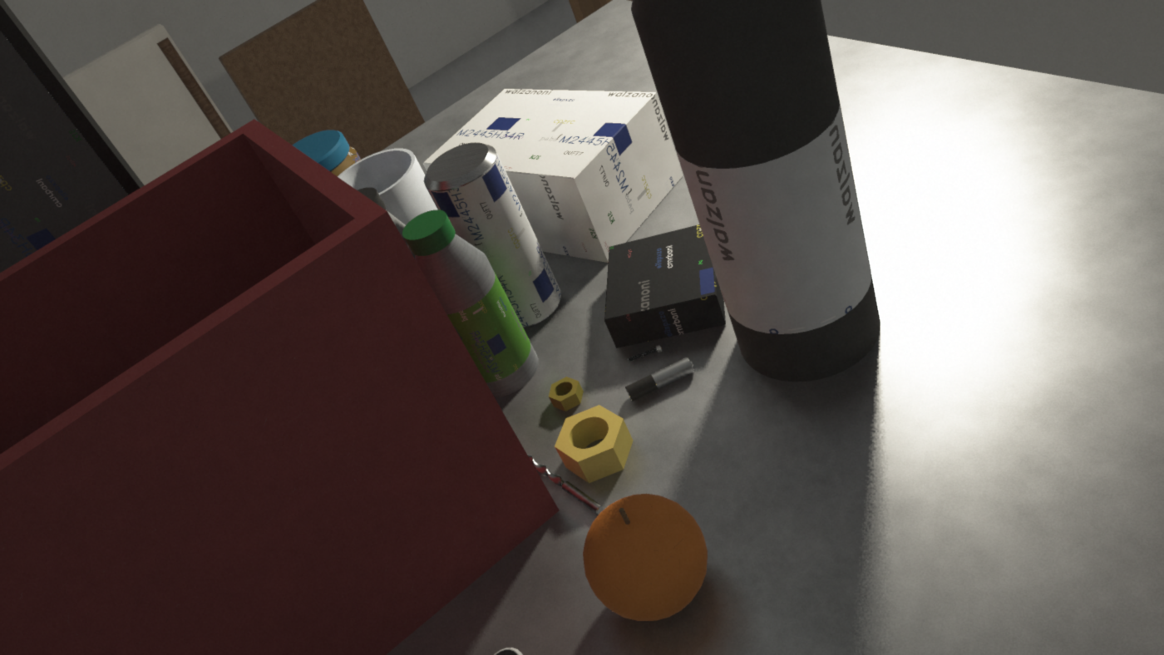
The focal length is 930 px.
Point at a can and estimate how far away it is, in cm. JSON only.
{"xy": [495, 226], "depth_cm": 62.5}
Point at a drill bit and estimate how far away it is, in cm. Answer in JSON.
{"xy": [569, 488], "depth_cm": 54.6}
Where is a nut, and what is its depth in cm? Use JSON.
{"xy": [564, 389], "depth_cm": 61.4}
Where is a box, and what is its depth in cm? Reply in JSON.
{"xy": [579, 162], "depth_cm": 67.6}
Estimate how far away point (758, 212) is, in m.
0.476
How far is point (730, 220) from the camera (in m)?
0.487
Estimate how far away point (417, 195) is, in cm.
71.1
